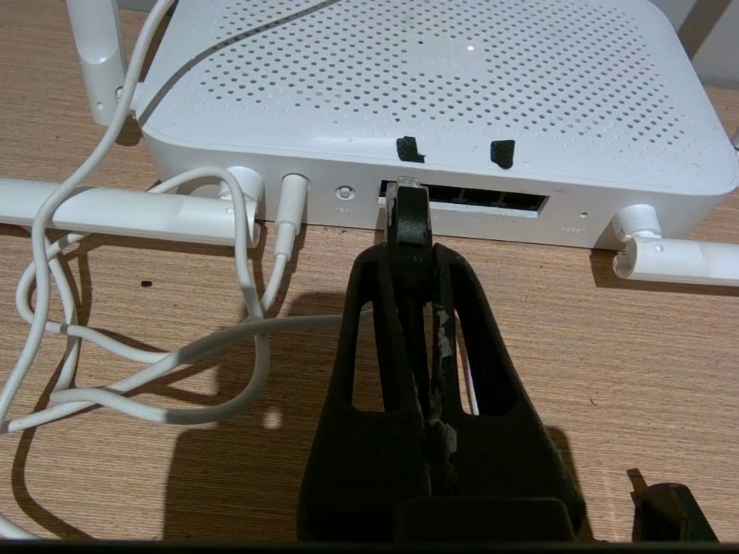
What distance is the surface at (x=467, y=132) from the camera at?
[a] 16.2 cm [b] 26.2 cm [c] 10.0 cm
a
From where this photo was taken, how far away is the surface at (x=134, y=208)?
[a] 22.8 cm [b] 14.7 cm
b
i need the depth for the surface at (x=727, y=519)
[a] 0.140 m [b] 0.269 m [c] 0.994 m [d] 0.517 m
a
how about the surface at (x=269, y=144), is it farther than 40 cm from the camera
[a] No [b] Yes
a
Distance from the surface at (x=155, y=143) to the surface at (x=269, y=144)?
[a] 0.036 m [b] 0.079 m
a
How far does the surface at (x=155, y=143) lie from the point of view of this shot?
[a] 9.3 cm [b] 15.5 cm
b
